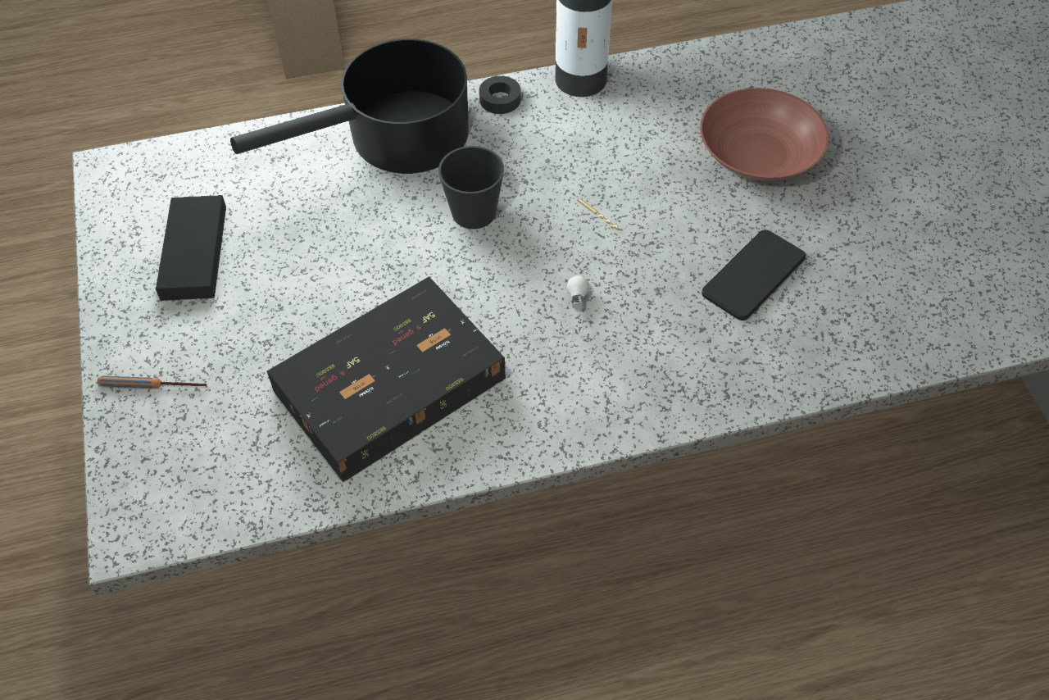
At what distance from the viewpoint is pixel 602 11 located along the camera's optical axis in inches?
59.46

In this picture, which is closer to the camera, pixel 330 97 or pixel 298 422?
pixel 298 422

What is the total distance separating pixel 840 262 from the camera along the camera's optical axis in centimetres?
144.1

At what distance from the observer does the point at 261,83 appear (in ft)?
8.39

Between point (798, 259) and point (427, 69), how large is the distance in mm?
588

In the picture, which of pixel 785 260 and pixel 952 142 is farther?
pixel 952 142

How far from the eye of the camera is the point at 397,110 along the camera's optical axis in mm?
1605

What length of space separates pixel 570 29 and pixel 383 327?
1.690 feet

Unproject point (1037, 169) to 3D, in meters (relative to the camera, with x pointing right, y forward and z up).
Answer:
(0.705, 1.534, 0.248)

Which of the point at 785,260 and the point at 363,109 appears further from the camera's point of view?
the point at 363,109

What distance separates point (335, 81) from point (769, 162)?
1327 millimetres

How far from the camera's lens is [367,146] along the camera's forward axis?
151.9cm

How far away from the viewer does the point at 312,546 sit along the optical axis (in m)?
1.89

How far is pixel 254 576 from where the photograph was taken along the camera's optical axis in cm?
185.7

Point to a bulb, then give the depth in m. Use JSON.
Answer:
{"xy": [578, 290], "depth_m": 1.388}

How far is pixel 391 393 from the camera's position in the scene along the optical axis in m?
1.27

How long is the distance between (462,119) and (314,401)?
478 mm

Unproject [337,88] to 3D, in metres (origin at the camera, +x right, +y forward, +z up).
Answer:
(-0.427, 2.546, 0.598)
